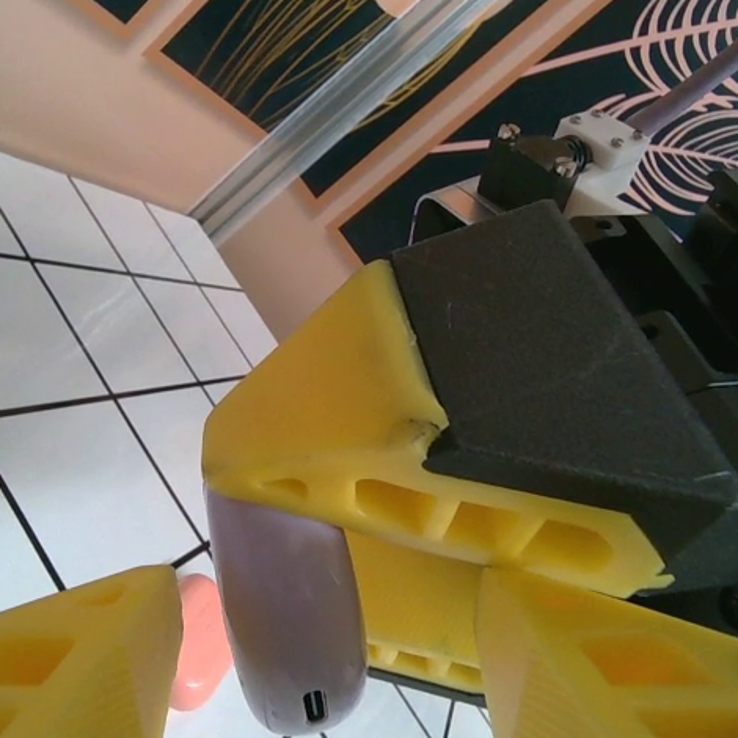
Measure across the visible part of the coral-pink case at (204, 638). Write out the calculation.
True size ≈ 5.6 cm
Edge pixels: (200, 707), (209, 578)
Apparent size = √((209 − 200)² + (707 − 578)²) = 129 px
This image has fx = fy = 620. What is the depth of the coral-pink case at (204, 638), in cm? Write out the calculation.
Depth = focal length × true size ÷ apparent size = 620 × 5.6 ÷ 129 = 26.9 cm
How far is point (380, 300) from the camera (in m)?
0.088
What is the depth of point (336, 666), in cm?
8.9
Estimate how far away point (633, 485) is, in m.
0.069
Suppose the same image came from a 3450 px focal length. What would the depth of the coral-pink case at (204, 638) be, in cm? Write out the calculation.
Depth = focal length × true size ÷ apparent size = 3450 × 5.6 ÷ 129 = 149.8 cm
